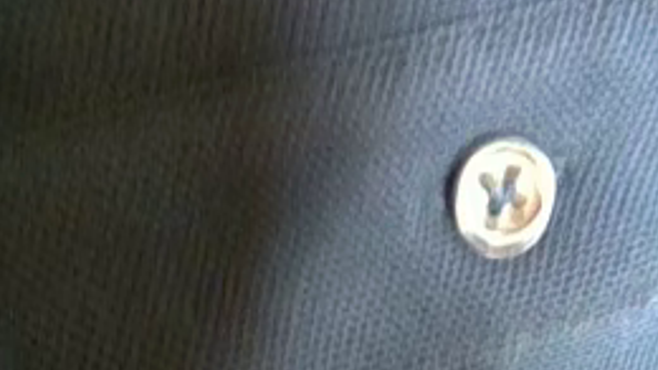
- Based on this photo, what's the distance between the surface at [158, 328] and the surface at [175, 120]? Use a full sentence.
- Between the surface at [158, 328] and the surface at [175, 120], the distance is 2.1 cm.
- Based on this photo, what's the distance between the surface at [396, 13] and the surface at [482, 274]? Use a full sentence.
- Between the surface at [396, 13] and the surface at [482, 274], the distance is 3.0 cm.
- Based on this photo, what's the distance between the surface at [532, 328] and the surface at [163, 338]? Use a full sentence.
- Between the surface at [532, 328] and the surface at [163, 338], the distance is 4.1 cm.
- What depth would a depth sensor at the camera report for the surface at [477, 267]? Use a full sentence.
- The distance from the camera to the surface at [477, 267] is 9.0 cm.
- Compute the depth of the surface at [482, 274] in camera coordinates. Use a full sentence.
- Measured from the camera, the surface at [482, 274] is 9.1 cm away.
